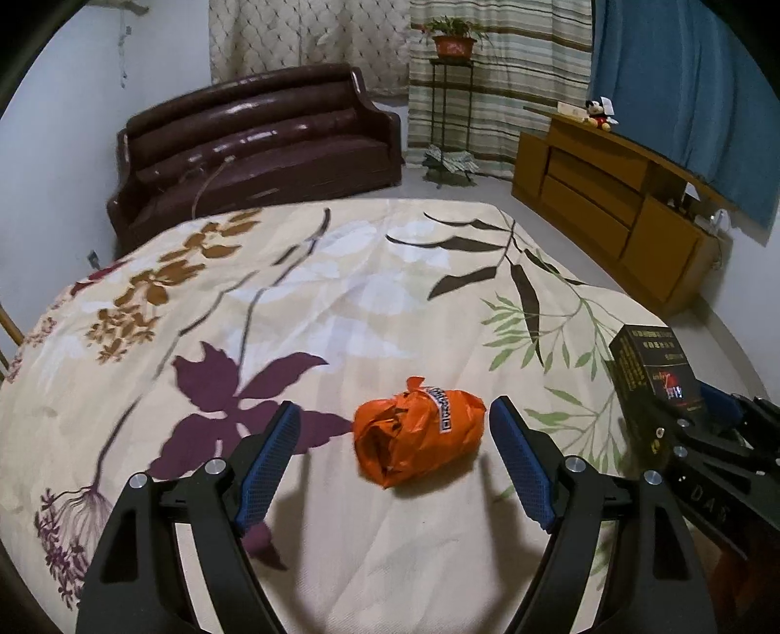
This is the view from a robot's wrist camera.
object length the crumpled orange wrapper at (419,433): 0.057 m
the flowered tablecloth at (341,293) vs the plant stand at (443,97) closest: The flowered tablecloth
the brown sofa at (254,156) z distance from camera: 1.544 m
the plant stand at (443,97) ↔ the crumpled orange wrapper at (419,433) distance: 2.298 m
